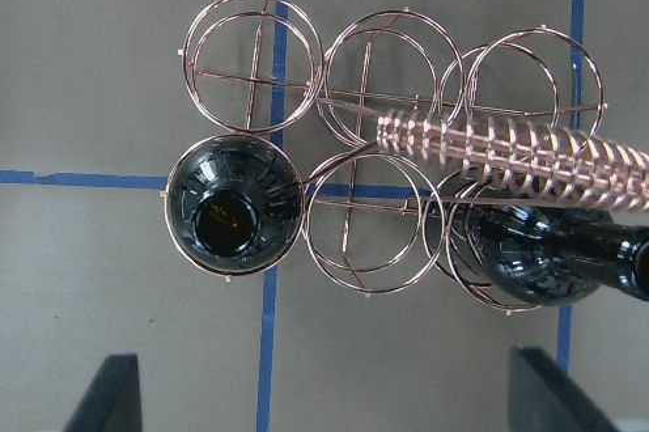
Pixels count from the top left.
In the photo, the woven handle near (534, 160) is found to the right of the gripper.
